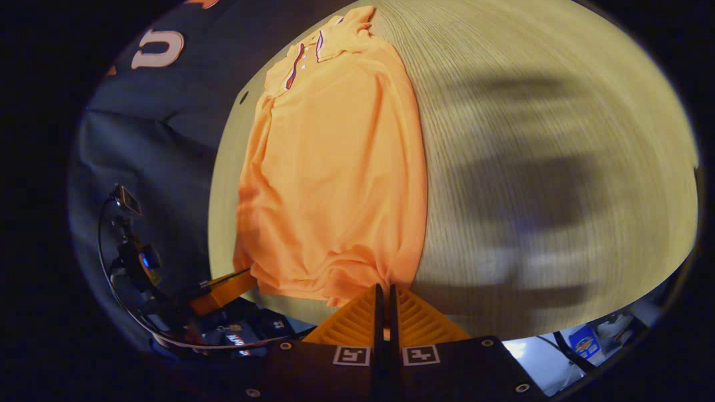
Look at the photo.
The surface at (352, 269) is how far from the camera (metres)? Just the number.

0.153

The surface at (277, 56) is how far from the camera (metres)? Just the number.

0.485

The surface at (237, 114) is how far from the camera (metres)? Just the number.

0.536

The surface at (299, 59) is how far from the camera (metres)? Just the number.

0.312

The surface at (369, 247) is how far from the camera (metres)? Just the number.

0.151

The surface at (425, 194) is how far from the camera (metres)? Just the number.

0.134

